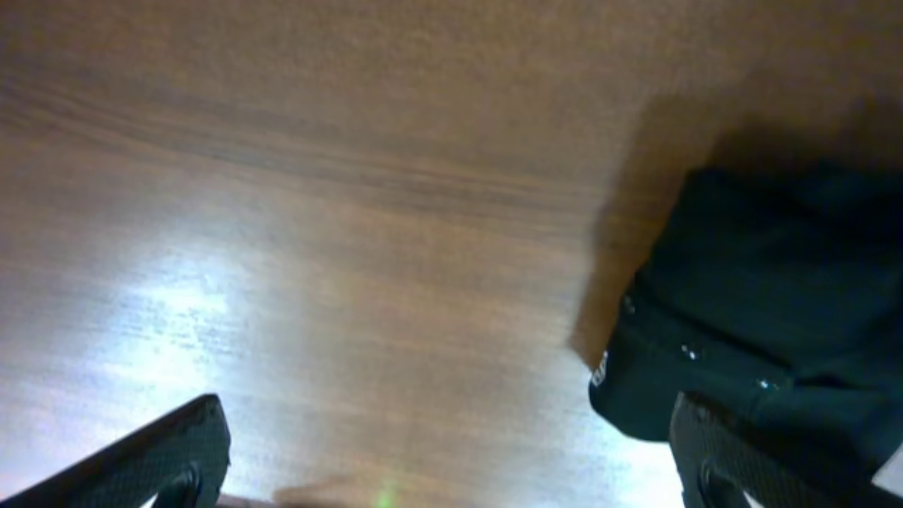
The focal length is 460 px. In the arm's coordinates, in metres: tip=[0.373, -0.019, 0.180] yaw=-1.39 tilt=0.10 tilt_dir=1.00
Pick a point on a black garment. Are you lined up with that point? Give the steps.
Black garment: at (759, 319)
Spot straight below the gripper: (475, 189)
Offset right in the picture ≈ 0.147 m
Offset up in the picture ≈ -0.048 m
Picture right, in the arm's axes = (cos(yaw), sin(yaw)) = (cos(-1.39), sin(-1.39)) = (0.180, -0.984)
Picture up, in the arm's axes = (-sin(yaw), cos(yaw)) = (0.984, 0.180)
Move = offset right * picture right + offset up * picture up = 0.147 * (0.180, -0.984) + (-0.048) * (0.984, 0.180) = (-0.021, -0.153) m
Target = tip + move = (0.373, -0.019) + (-0.021, -0.153) = (0.352, -0.172) m
Distance to move = sqrt((-0.021)^2 + (-0.153)^2) = 0.154 m
Lined up (within 0.02 m)? 0.154 >= 0.02, so no
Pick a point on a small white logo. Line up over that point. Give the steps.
Small white logo: at (603, 364)
Spot straight below the gripper: (475, 189)
Offset right in the picture ≈ 0.085 m
Offset up in the picture ≈ -0.105 m
Picture right, in the arm's axes = (cos(yaw), sin(yaw)) = (cos(-1.39), sin(-1.39)) = (0.180, -0.984)
Picture up, in the arm's axes = (-sin(yaw), cos(yaw)) = (0.984, 0.180)
Move = offset right * picture right + offset up * picture up = 0.085 * (0.180, -0.984) + (-0.105) * (0.984, 0.180) = (-0.088, -0.103) m
Target = tip + move = (0.373, -0.019) + (-0.088, -0.103) = (0.285, -0.122) m
Distance to move = sqrt((-0.088)^2 + (-0.103)^2) = 0.135 m
Lined up to begin with (within 0.02 m)? 0.135 >= 0.02, so no
